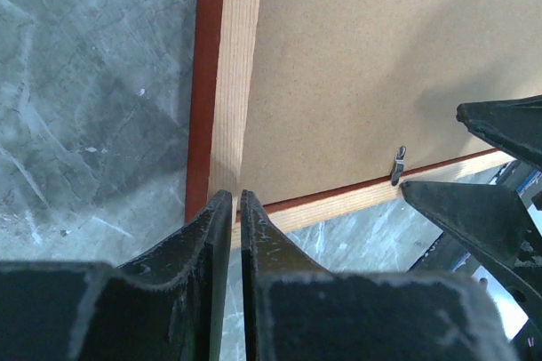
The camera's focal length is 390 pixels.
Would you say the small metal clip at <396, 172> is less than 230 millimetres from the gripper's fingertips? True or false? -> True.
